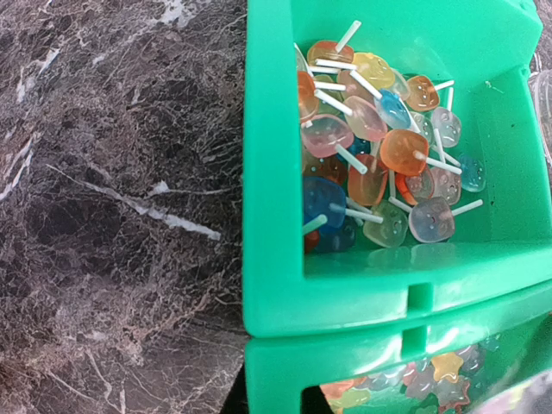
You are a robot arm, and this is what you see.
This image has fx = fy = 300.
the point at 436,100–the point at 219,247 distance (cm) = 14.8
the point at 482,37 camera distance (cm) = 11.0
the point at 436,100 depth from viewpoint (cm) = 14.2
